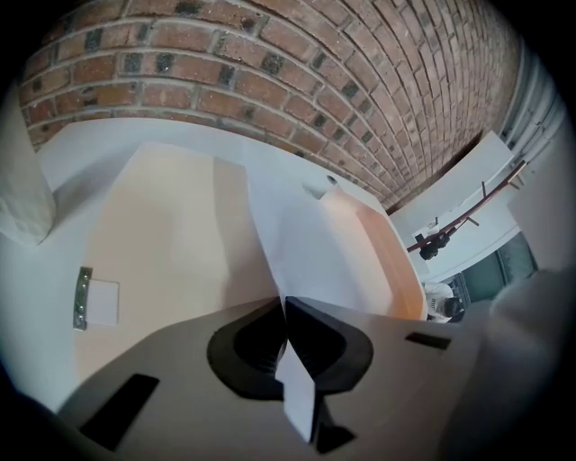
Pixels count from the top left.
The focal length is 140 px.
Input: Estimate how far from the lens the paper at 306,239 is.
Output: Around 20.2 centimeters.
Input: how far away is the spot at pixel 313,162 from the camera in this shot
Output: Around 41.8 centimeters.
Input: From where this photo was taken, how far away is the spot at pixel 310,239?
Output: Around 20.7 centimeters.
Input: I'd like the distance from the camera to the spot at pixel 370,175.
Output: Around 56.4 centimeters.
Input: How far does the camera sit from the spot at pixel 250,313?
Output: Around 7.9 centimeters.
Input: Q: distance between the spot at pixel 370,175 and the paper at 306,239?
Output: Around 59.2 centimeters.
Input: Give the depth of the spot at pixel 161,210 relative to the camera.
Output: Around 10.5 centimeters.
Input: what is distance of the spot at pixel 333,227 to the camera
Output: Around 25.8 centimeters.
